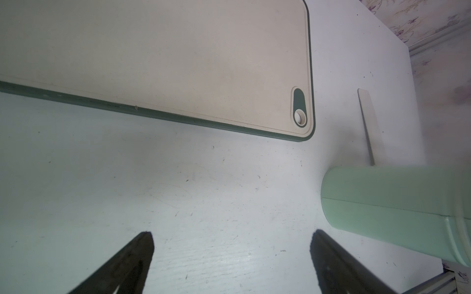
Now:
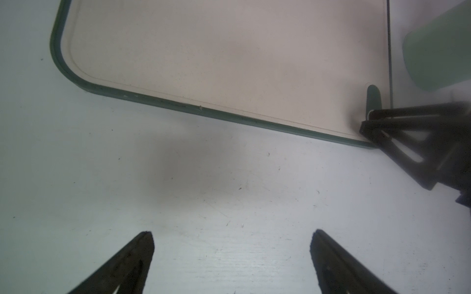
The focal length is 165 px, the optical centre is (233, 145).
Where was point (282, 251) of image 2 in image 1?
[229, 232]
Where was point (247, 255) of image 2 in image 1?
[197, 240]
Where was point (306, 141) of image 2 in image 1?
[246, 134]
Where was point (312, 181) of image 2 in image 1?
[252, 168]
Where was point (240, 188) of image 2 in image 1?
[187, 180]
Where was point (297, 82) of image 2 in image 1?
[235, 84]
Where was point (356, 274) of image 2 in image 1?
on the gripper
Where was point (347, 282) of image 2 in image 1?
on the gripper
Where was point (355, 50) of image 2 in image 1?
[283, 58]
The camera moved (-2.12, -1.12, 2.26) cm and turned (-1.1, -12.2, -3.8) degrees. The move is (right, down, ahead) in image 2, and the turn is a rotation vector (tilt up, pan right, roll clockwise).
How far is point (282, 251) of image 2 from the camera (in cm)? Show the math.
In image 1: (229, 232)
Lens distortion: small, but non-square pixels can throw off triangulation
Depth ≈ 17.9 cm
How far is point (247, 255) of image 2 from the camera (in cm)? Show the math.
In image 1: (197, 240)
Lens distortion: small, but non-square pixels can throw off triangulation
Depth ≈ 16.9 cm
